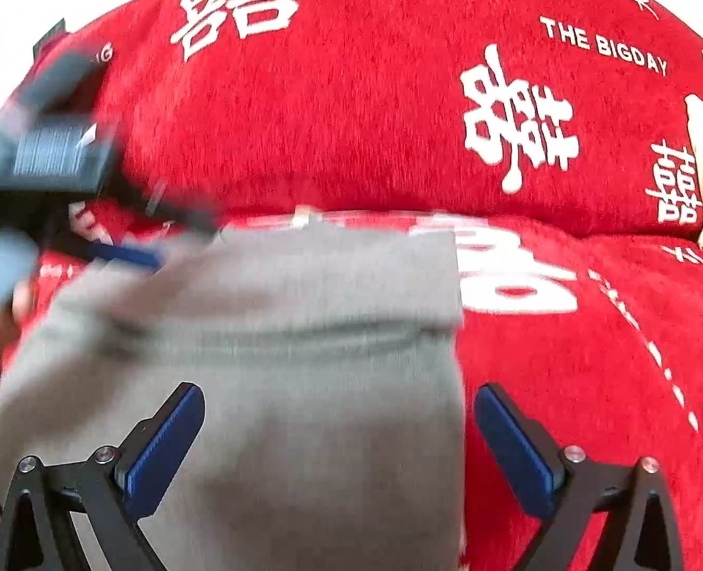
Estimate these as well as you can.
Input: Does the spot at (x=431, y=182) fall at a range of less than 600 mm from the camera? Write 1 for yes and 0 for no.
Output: 1
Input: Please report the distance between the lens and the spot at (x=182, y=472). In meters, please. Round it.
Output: 0.13
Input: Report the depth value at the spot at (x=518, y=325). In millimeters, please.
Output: 217
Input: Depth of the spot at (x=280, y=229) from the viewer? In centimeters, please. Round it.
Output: 39
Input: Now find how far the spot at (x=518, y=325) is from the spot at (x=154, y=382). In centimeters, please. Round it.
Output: 26
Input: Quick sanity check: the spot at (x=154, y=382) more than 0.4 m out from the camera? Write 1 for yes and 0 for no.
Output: 0
